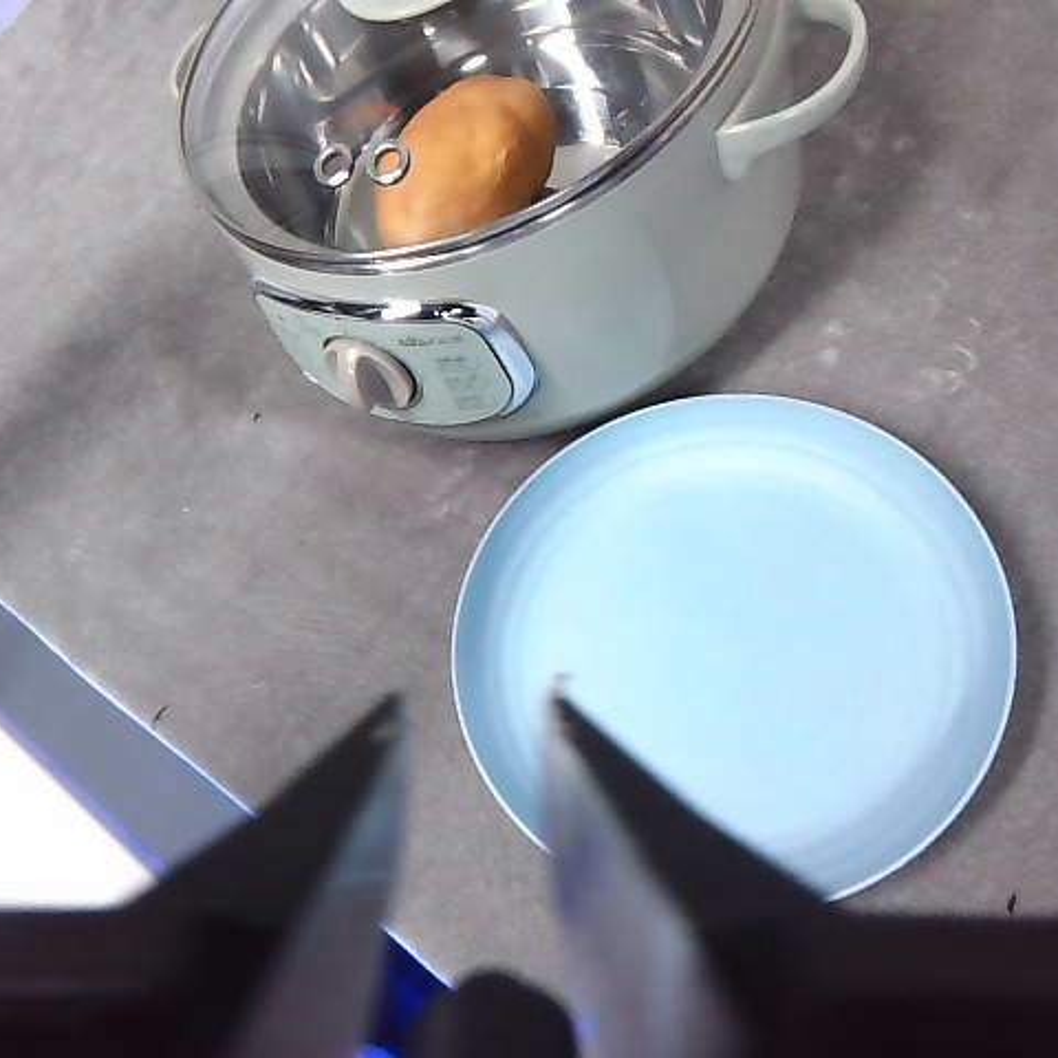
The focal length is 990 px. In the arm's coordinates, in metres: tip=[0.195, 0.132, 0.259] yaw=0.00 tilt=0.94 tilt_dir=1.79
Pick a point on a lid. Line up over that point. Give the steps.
Lid: pixel (305, 89)
Where the gripper would land: (681, 966)
Error right in the image ≈ -0.124 m
Error up in the image ≈ 0.362 m
Image right, in the arm's axes = (cos(yaw), sin(yaw)) = (cos(0.00), sin(0.00)) = (1.000, 0.000)
Image up, in the arm's axes = (-sin(yaw), cos(yaw)) = (0.000, 1.000)
Move = error right × image right + error up × image up = -0.124 × (1.000, 0.000) + 0.362 × (0.000, 1.000) = (-0.124, 0.362) m
New position = tip + move = (0.195, 0.132) + (-0.124, 0.362) = (0.071, 0.494) m
Length of the move = √((-0.124)² + 0.362²) = 0.383 m
Lined up already (within 0.02 m)? 0.383 ≥ 0.02, so no
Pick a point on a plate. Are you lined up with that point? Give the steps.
Plate: pixel (754, 583)
Where the gripper would land: (681, 966)
Error right in the image ≈ 0.043 m
Error up in the image ≈ 0.134 m
Image right, in the arm's axes = (cos(yaw), sin(yaw)) = (cos(0.00), sin(0.00)) = (1.000, 0.000)
Image up, in the arm's axes = (-sin(yaw), cos(yaw)) = (0.000, 1.000)
Move = error right × image right + error up × image up = 0.043 × (1.000, 0.000) + 0.134 × (0.000, 1.000) = (0.043, 0.134) m
New position = tip + move = (0.195, 0.132) + (0.043, 0.134) = (0.238, 0.266) m
Length of the move = √(0.043² + 0.134²) = 0.141 m
Lined up (within 0.02 m)? 0.141 ≥ 0.02, so no
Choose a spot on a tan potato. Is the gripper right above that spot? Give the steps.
Tan potato: pixel (481, 142)
Where the gripper would land: (681, 966)
Error right in the image ≈ -0.038 m
Error up in the image ≈ 0.293 m
Image right, in the arm's axes = (cos(yaw), sin(yaw)) = (cos(0.00), sin(0.00)) = (1.000, 0.000)
Image up, in the arm's axes = (-sin(yaw), cos(yaw)) = (0.000, 1.000)
Move = error right × image right + error up × image up = -0.038 × (1.000, 0.000) + 0.293 × (0.000, 1.000) = (-0.038, 0.293) m
New position = tip + move = (0.195, 0.132) + (-0.038, 0.293) = (0.157, 0.425) m
Length of the move = √((-0.038)² + 0.293²) = 0.295 m
Lined up (within 0.02 m)? 0.295 ≥ 0.02, so no
